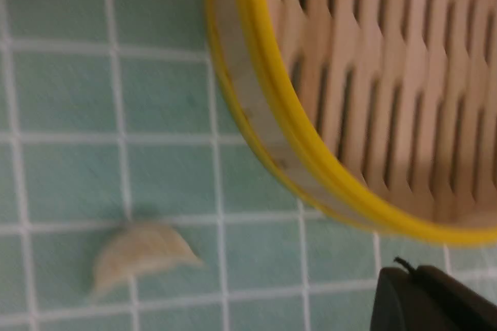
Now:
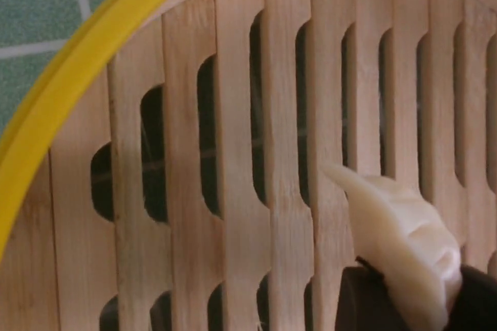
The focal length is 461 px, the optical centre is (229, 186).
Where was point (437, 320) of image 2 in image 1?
on the gripper
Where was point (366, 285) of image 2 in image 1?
on the gripper
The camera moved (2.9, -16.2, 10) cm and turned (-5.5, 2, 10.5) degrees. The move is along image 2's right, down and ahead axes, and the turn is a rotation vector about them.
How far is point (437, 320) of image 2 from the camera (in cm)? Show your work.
Match in image 1: it moves with the camera, so can't triangulate
Depth: about 10.0 cm
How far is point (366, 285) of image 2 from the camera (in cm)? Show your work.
Match in image 1: it moves with the camera, so can't triangulate
Depth: about 10.3 cm
